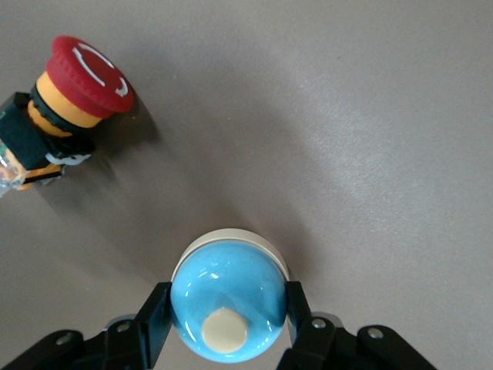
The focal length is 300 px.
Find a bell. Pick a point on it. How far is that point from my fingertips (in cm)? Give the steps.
Where the fingertips would meet: pixel (228, 294), depth ≈ 16.4 cm
Bell: pixel (229, 301), depth ≈ 12.4 cm
Ahead = object depth − fingertip depth = 12.4 − 16.4 = -4.0 cm
Right of the fingertips ≈ 0.3 cm
Down from the fingertips ≈ -1.2 cm
Total distance = √(ahead² + right² + down²) = √((-4.0)² + 0.3² + (-1.2)²) = 4.2 cm
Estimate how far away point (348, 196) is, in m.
0.15
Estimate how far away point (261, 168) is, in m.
0.15
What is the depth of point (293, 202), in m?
0.15
